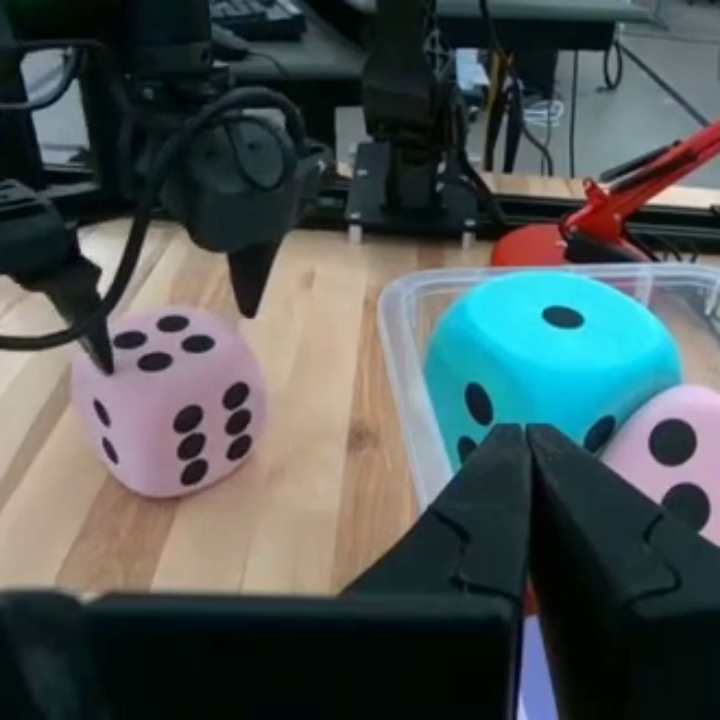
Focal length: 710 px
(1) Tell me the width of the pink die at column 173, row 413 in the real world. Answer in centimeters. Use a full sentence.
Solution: A grasp on the pink die at column 173, row 413 requires a jaw opening of about 9 cm.
